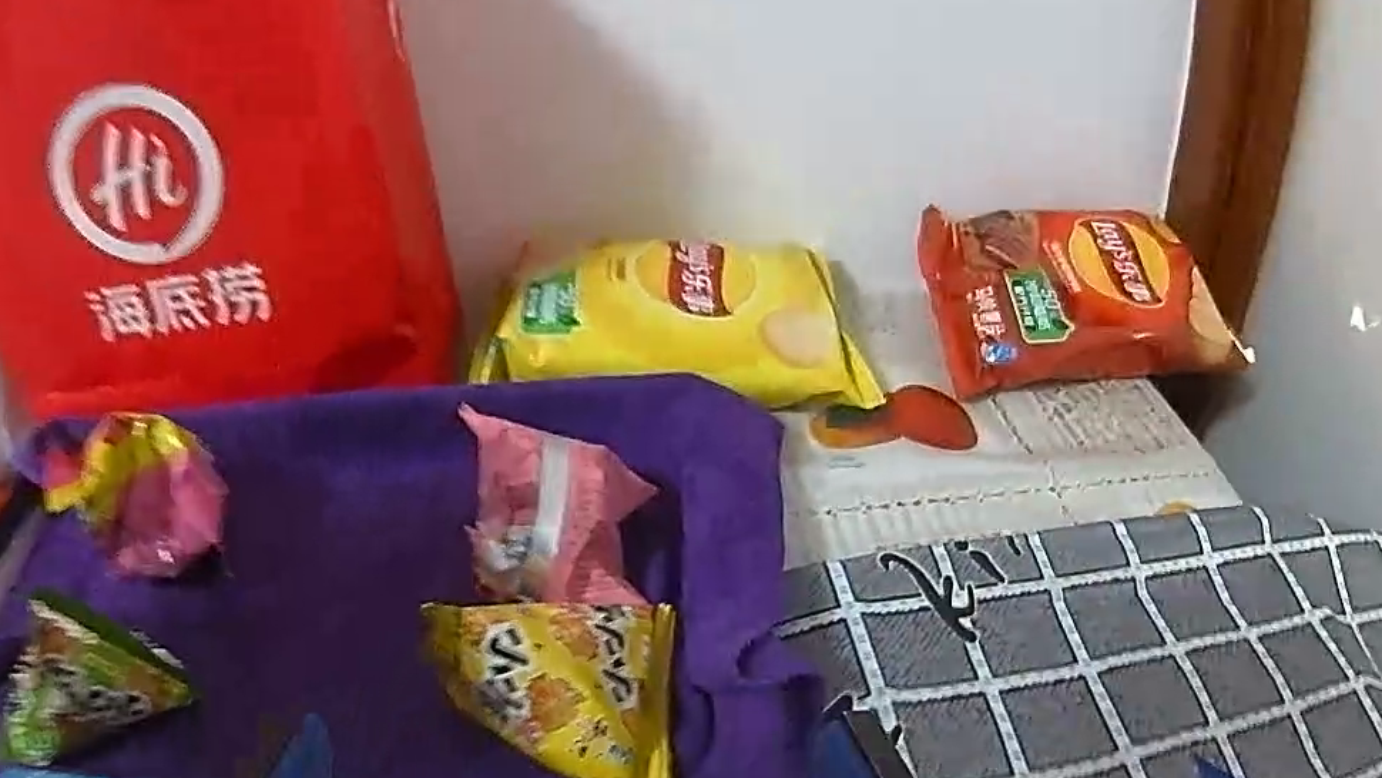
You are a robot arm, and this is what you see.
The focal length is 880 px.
### Between the orange-red chip bag at x=1055, y=294 and the image centre, which has the larger pixel x-coordinate, the centre or the object?
the object

### Suppose a haze effect is added that grows stronger toward the top of the picture; which of the yellow snack packet at x=572, y=686 or the pink packet at x=556, y=499 looks hazier?
the pink packet

